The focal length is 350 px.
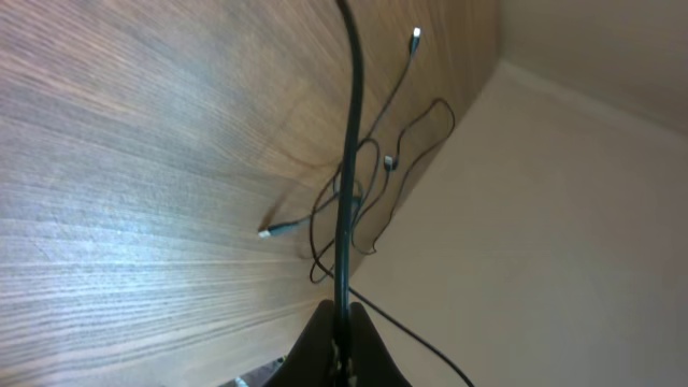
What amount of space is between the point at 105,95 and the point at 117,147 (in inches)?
1.52

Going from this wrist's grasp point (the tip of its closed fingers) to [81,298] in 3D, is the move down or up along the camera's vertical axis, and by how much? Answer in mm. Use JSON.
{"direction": "down", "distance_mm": 52}

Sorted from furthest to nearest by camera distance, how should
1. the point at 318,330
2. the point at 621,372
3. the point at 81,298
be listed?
1. the point at 621,372
2. the point at 81,298
3. the point at 318,330

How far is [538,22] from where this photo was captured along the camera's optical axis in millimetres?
540

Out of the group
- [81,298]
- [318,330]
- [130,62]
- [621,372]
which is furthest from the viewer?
[621,372]

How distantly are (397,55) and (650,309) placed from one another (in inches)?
23.32

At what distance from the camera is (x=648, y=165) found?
0.60 metres

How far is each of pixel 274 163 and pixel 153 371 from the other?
0.989ft

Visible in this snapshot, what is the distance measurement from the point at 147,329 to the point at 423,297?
51.9 centimetres

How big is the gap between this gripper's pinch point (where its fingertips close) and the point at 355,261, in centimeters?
66.5

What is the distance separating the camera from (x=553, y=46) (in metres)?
0.58

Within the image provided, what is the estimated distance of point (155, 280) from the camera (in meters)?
0.34

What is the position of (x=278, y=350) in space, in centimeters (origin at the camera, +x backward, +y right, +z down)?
(-72.1, -13.7, 32.6)

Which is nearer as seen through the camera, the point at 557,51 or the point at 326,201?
the point at 326,201

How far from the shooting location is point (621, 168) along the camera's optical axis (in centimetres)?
61.8

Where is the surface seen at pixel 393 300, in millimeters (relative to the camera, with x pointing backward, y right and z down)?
(-747, 106, 227)

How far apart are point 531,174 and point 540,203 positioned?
0.192 ft

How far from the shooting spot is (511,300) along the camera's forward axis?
65.8cm

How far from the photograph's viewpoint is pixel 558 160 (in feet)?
2.16

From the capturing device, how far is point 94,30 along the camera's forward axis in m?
0.19

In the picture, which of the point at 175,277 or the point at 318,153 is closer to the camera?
the point at 175,277

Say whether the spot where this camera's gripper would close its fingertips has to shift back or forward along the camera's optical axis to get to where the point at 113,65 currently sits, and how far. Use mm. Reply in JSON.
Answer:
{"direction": "forward", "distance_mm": 111}

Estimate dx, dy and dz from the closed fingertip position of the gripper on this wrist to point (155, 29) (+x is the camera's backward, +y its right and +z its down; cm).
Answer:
(-11.7, -11.5, -13.5)

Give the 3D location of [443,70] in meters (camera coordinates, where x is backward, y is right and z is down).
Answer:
(-0.531, 0.151, -0.189)

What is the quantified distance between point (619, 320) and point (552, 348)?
0.391 ft

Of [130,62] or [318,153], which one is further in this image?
[318,153]

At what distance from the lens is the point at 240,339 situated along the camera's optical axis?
550 mm
